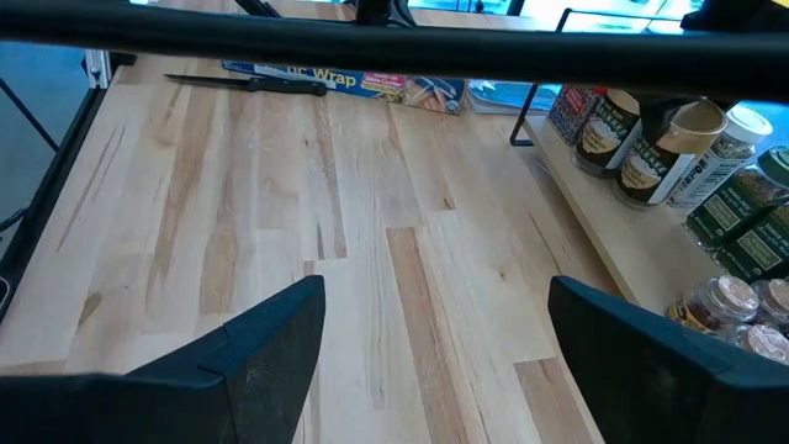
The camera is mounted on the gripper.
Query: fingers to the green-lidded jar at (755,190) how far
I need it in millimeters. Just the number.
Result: 407
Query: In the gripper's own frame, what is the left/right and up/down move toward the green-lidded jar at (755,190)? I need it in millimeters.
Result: 314 right / 42 down
